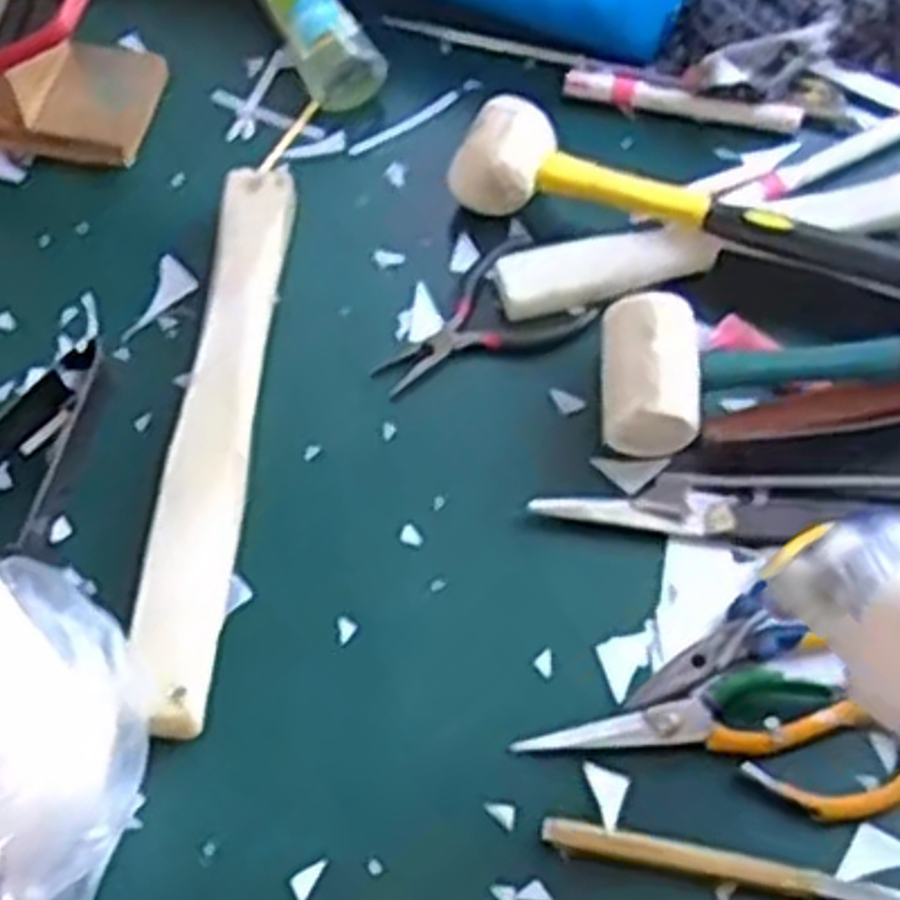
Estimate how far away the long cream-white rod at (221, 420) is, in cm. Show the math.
Edges: (260, 167), (157, 738)
Physical span ≈ 30.4 cm
Apparent span = √((260 - 157)² + (738 - 167)²) = 580 px
Focal length ≈ 1340 px
Depth = focal length · physical span / apparent span = 1340 · 30.4 / 580 = 70.2 cm
